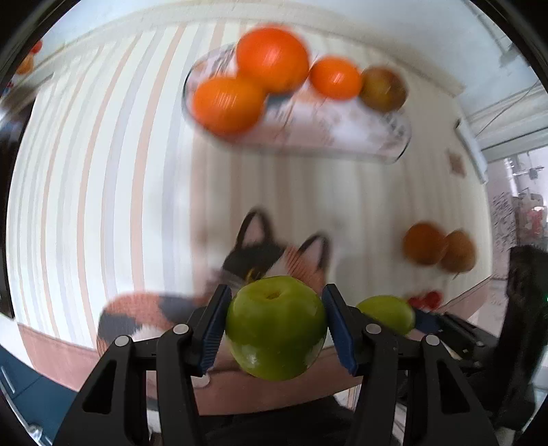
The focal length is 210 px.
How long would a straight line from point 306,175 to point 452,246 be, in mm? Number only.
234
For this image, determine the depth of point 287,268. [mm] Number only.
201
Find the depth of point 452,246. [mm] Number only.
219
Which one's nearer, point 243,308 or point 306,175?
point 243,308
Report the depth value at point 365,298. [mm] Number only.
218
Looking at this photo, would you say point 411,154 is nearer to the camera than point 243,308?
no
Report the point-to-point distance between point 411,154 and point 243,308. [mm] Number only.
310
